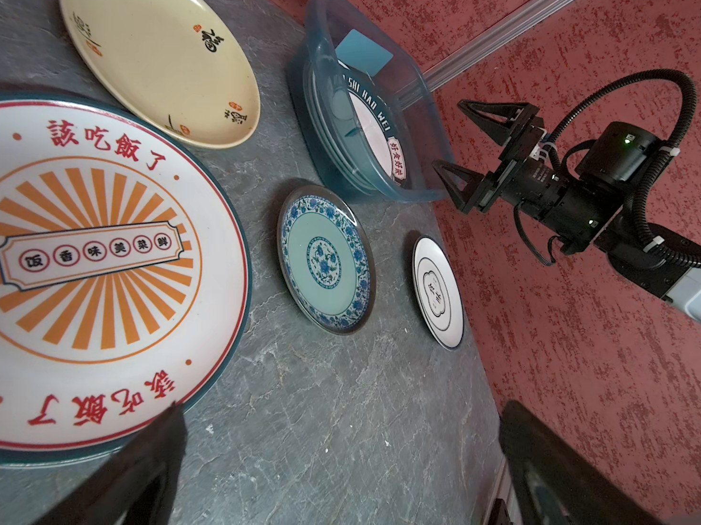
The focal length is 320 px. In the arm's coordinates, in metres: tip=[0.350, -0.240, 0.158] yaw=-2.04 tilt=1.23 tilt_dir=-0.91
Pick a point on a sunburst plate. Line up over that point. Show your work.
Sunburst plate: pixel (79, 260)
Where the gripper would land: (132, 438)
Offset right in the image ≈ -0.054 m
Offset up in the image ≈ 0.078 m
Image right, in the arm's axes = (cos(yaw), sin(yaw)) = (cos(-2.04), sin(-2.04)) = (-0.452, -0.892)
Image up, in the arm's axes = (-sin(yaw), cos(yaw)) = (0.892, -0.452)
Move = offset right × image right + offset up × image up = -0.054 × (-0.452, -0.892) + 0.078 × (0.892, -0.452) = (0.094, 0.013) m
Goal = tip + move = (0.350, -0.240) + (0.094, 0.013) = (0.444, -0.227) m
Distance to move = √(0.094² + 0.013²) = 0.095 m
Lined up to begin with (within 0.02 m)? 0.095 ≥ 0.02, so no
